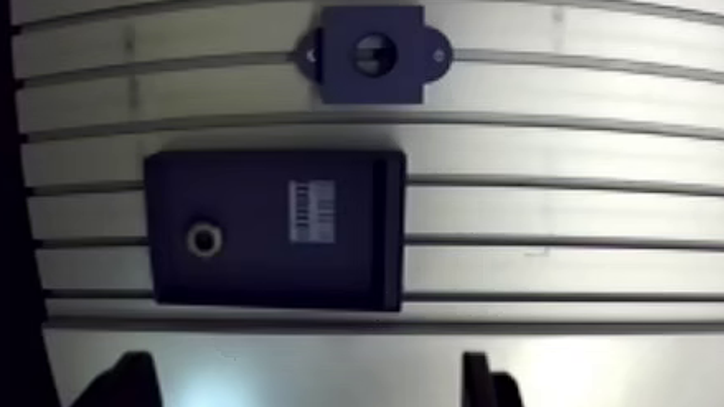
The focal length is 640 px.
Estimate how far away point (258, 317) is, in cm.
53.7
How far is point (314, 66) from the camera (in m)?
0.455
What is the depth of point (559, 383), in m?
0.556
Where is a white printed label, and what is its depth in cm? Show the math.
Position in the image: (312, 196)
Endpoints: (312, 180), (312, 243)
Size in pixels = 243 - 180 = 63 px
True size ≈ 5.1 cm
Depth = focal length × true size / size in pixels = 640 × 5.1 / 63 = 51.8 cm
